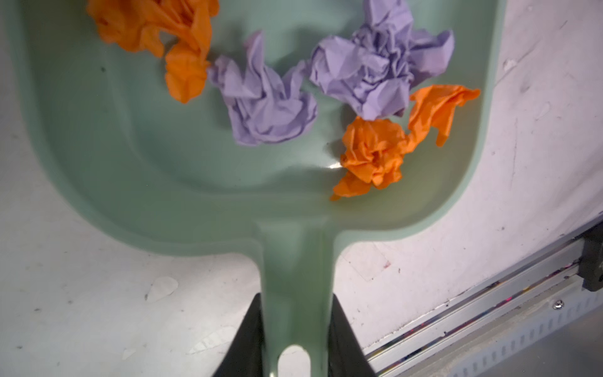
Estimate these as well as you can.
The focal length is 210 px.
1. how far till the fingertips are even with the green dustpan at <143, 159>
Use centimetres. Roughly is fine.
2 cm.
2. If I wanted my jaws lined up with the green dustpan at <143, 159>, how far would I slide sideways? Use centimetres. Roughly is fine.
Left: 6 cm.
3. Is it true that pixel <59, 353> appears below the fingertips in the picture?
Yes.
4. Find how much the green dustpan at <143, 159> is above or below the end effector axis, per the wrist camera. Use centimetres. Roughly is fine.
Up: 6 cm.
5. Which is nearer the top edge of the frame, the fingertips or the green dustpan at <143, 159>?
The green dustpan at <143, 159>.
